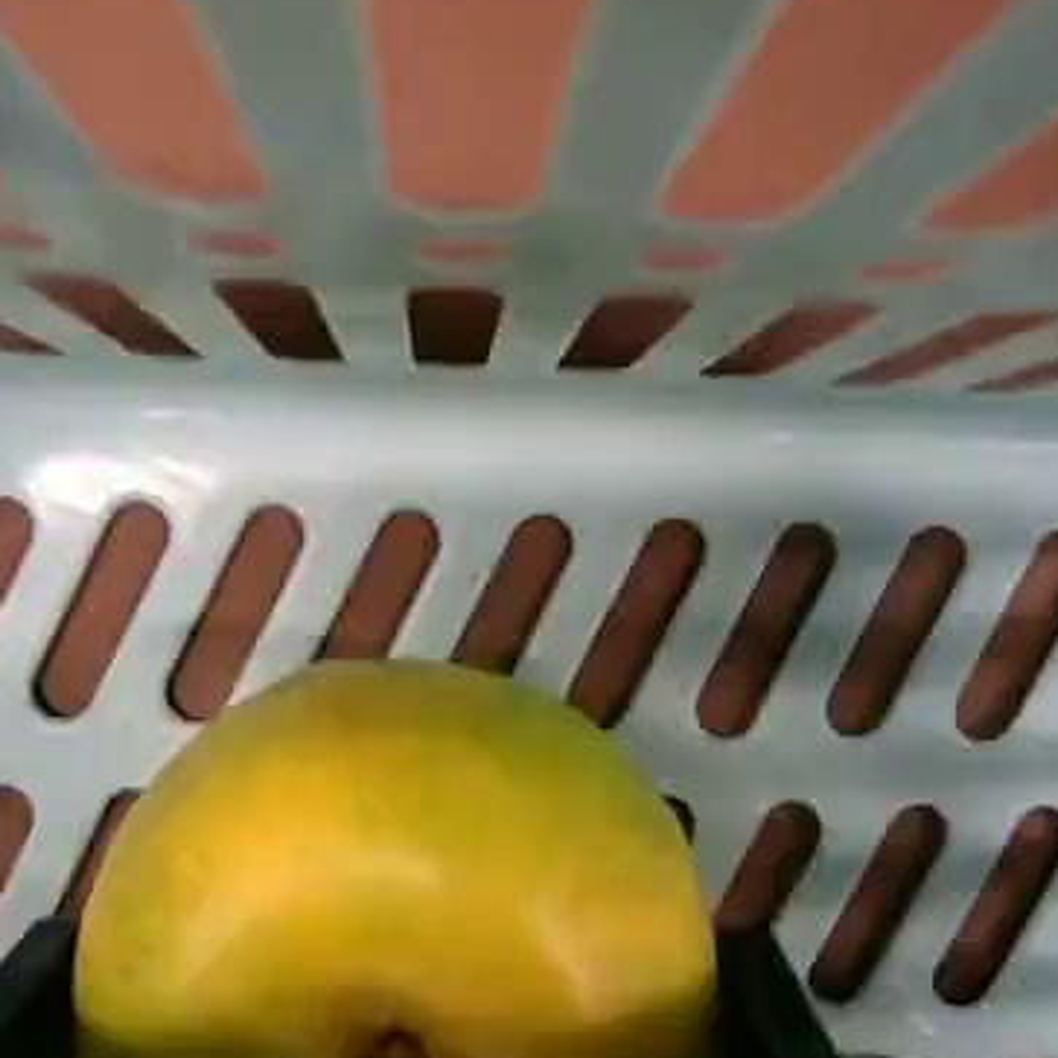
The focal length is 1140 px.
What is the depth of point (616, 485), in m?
0.184
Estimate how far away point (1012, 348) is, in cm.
13.2
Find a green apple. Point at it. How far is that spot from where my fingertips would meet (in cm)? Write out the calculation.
Where the fingertips would meet: at (411, 948), depth ~ 15.6 cm
Green apple: at (397, 945), depth ~ 11.4 cm
Ahead = object depth - fingertip depth = 11.4 - 15.6 = -4.2 cm
Right of the fingertips ~ 0.1 cm
Down from the fingertips ~ -1.4 cm
Straight-line distance = sqrt(ahead**2 + right**2 + down**2) = sqrt((-4.2)**2 + 0.1**2 + (-1.4)**2) = 4.4 cm
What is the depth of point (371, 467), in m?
0.184
